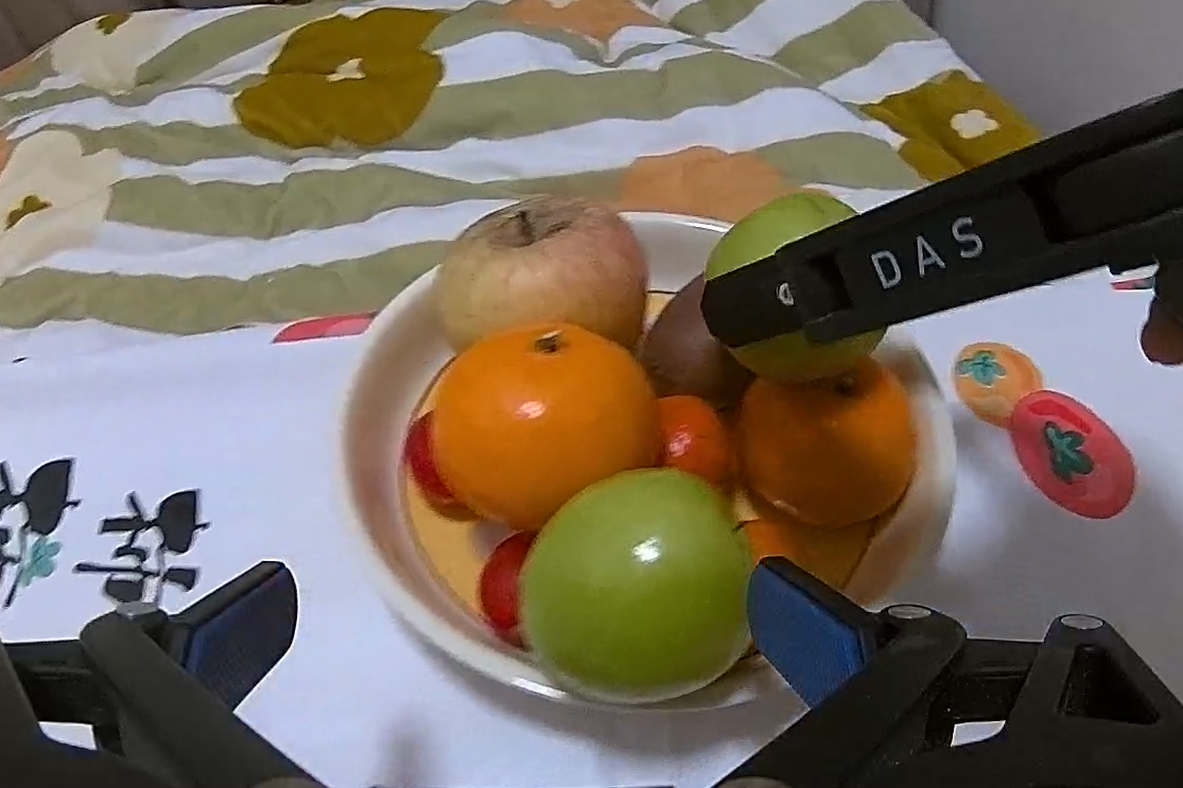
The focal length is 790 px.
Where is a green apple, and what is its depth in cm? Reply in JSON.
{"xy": [636, 576], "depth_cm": 15.7}
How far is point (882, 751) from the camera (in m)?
0.068
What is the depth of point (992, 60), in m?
1.022
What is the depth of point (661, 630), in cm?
15.6
